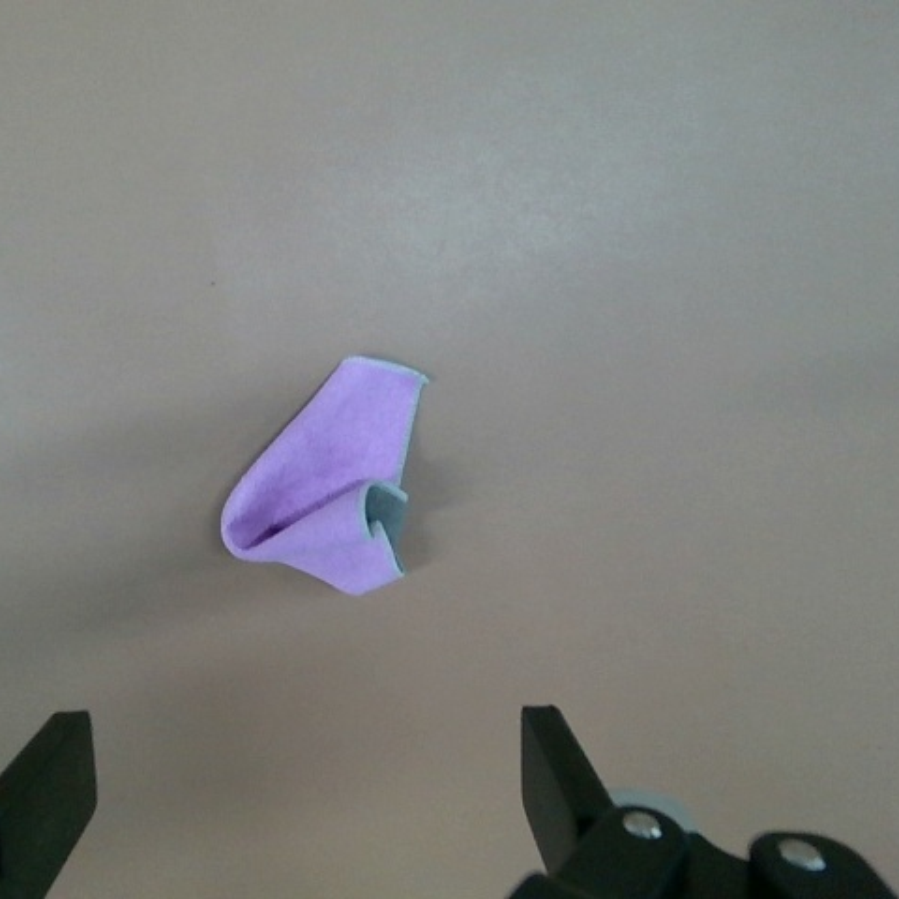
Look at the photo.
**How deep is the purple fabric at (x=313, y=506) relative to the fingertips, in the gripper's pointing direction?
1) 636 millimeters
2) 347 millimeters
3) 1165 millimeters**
2)

